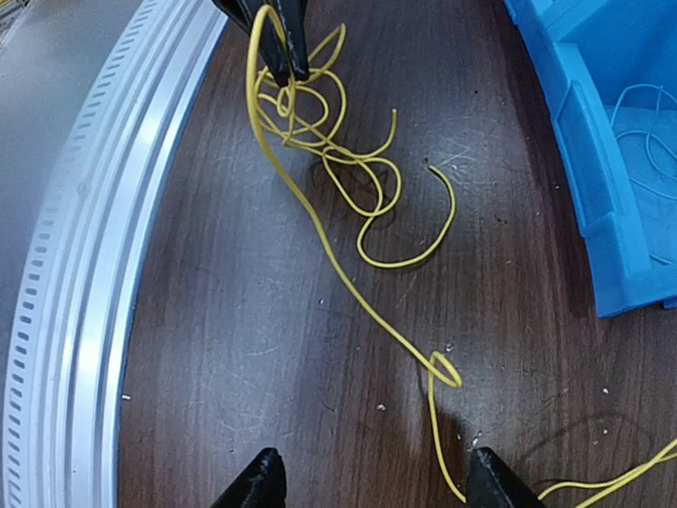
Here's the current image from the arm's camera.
| offset from gripper axis to the blue bin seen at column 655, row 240 | Right: 0.169 metres and up: 0.025 metres. |
| the blue bin ahead of fingertips along the gripper's pointing direction | 0.115 metres. |
